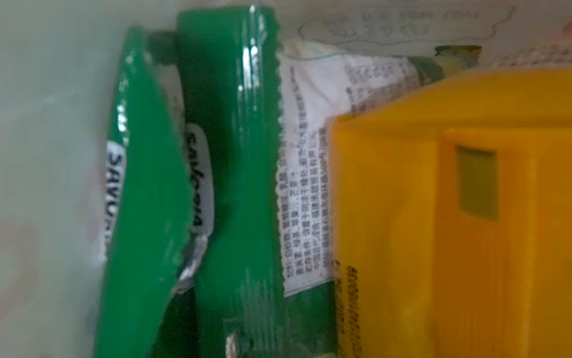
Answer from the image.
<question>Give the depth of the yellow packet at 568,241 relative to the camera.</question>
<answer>Approximately 0.073 meters</answer>
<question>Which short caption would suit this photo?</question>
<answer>Colourful packets lie close together against a pale background.</answer>
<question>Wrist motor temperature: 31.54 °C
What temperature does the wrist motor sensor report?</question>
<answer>31.54 °C</answer>
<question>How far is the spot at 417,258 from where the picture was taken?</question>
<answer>Approximately 0.092 meters</answer>
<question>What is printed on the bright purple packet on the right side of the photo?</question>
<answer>The packet on the right is not purple but yellow-orange, with some small dark print near its left edge.</answer>
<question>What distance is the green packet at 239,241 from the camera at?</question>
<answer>Approximately 0.093 meters</answer>
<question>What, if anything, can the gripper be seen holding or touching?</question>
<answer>No gripper fingers are visible in the photo, so nothing can be seen being held or touched.</answer>
